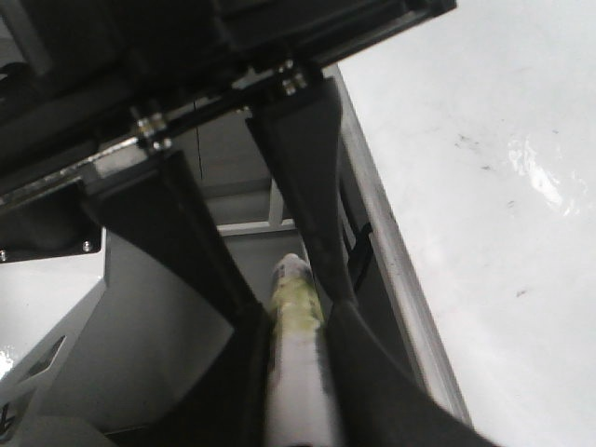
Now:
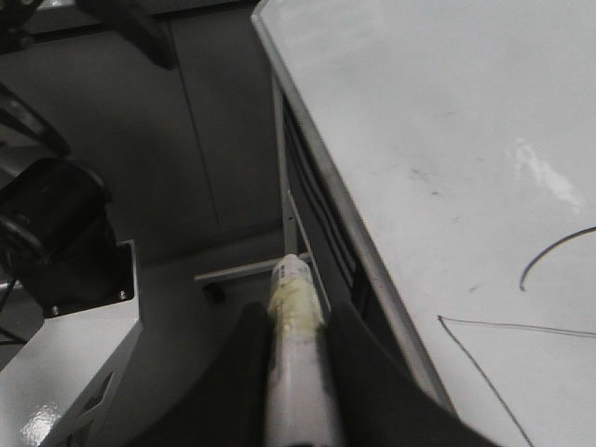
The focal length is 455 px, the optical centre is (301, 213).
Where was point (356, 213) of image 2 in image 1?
[376, 182]
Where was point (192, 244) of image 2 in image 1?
hidden
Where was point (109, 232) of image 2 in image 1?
moved
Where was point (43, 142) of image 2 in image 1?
moved
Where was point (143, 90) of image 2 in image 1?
hidden
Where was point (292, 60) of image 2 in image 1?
hidden
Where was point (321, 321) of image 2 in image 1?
on the gripper
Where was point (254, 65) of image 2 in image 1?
hidden
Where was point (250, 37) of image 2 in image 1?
out of view
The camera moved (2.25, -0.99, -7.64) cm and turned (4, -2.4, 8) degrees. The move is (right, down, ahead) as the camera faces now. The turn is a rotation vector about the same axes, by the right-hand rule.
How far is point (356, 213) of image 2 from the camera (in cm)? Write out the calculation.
Match in image 1: (376, 182)
Lens distortion: small
Corrected for the turn = (376, 182) rotated by (-4, 2.4, -8) degrees = (393, 202)
Disparity in x = 393 − 356 = 37 px
Pixels from centre = 393 − 301 = 92 px
Depth = (focal length × move right − pixels from centre × move ahead) / disparity = (455 × 2.25 − 92 × (-7.64)) / 37 = (1023.75 − (-702.88)) / 37 = 1726.63 / 37 = 46.7 cm
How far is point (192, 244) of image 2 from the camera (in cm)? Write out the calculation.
Match in image 1: hidden, so can't triangulate
Depth by eye ≈ 142.5 cm
